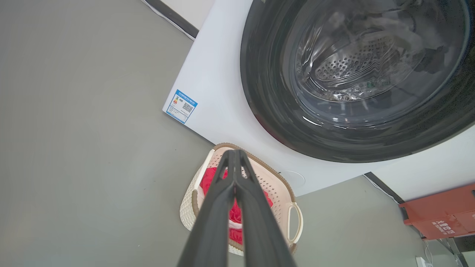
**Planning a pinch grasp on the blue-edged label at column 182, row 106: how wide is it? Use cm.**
7.2 centimetres.

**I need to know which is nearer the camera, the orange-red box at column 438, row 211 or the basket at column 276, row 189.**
The basket.

